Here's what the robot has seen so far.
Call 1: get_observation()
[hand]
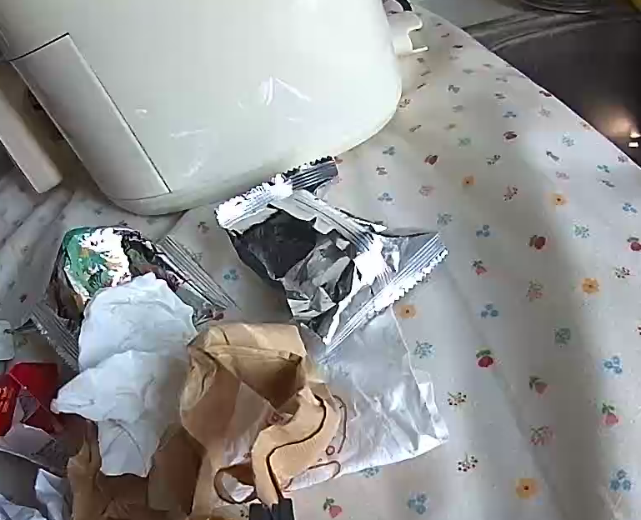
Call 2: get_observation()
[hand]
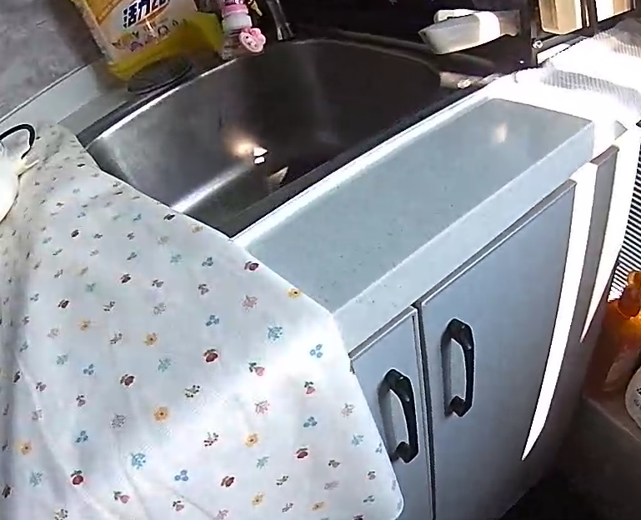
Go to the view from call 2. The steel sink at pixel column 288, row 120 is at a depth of 648 millimetres.
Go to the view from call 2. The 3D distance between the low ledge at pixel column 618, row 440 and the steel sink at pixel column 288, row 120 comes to 703 millimetres.
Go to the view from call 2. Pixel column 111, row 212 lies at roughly 360 millimetres from the camera.
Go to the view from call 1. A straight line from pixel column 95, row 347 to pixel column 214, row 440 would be 73 millimetres long.
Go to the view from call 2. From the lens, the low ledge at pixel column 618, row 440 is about 709 millimetres away.
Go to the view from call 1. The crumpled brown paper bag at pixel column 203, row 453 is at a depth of 148 millimetres.
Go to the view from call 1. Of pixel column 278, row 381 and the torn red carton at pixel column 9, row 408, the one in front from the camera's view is pixel column 278, row 381.
